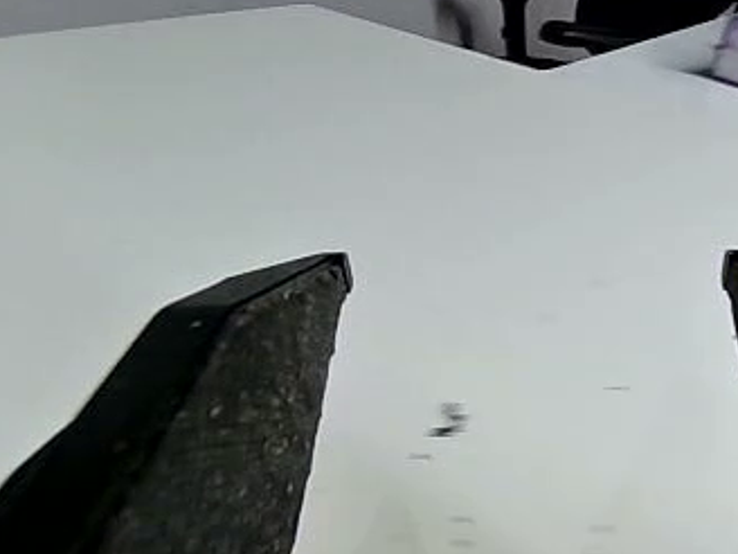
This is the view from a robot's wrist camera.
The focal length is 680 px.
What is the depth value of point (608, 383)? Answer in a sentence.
From where the picture was taken, point (608, 383) is about 209 mm away.
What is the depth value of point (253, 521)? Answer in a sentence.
From where the picture was taken, point (253, 521) is about 78 mm away.
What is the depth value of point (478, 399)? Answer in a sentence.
From where the picture was taken, point (478, 399) is about 205 mm away.
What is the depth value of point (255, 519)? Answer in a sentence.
From where the picture was taken, point (255, 519) is about 79 mm away.
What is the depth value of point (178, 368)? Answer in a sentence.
From where the picture was taken, point (178, 368) is about 69 mm away.
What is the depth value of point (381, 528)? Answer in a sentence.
From where the picture was taken, point (381, 528) is about 170 mm away.
